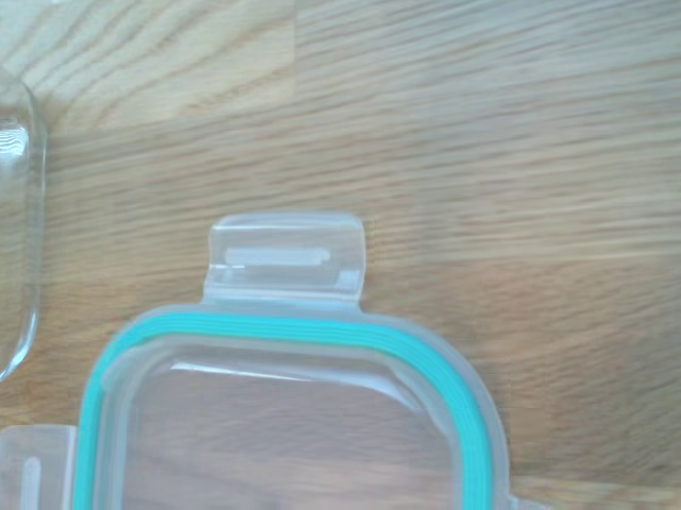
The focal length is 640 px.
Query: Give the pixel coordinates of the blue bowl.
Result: I'd need a view that shows the blue bowl, and this one doesn't.
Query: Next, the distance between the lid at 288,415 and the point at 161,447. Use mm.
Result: Approximately 44 mm
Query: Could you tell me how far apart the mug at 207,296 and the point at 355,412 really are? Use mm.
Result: This image doesn't seem to have a mug in it.
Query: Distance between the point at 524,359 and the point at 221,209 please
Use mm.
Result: Approximately 97 mm
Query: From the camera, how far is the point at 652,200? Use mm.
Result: Approximately 146 mm
